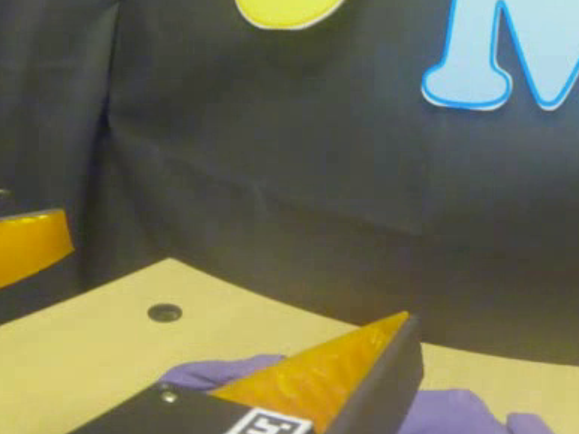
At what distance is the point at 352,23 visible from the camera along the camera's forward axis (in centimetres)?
55.6

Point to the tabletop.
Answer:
[163,313]

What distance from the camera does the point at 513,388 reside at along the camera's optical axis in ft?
1.569

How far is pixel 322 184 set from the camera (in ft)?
2.097

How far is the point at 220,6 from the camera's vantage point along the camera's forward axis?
0.719 metres

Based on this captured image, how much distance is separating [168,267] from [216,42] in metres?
0.417

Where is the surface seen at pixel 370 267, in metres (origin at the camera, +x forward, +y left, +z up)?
(0.621, -0.101, -0.072)

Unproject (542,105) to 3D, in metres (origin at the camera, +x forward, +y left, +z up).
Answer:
(0.406, -0.244, 0.122)

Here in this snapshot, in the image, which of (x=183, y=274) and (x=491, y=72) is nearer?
(x=491, y=72)

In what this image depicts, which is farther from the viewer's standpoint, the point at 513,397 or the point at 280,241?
the point at 280,241

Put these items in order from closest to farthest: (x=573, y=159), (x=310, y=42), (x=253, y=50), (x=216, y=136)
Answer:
(x=573, y=159) → (x=310, y=42) → (x=253, y=50) → (x=216, y=136)

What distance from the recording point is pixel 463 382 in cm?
50.7

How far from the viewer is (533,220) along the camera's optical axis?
452 mm

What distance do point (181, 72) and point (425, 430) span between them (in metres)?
0.698

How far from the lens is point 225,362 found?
0.576 m

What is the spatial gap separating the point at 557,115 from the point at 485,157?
0.095 meters

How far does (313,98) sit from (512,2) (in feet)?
0.974

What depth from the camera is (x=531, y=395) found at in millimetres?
458
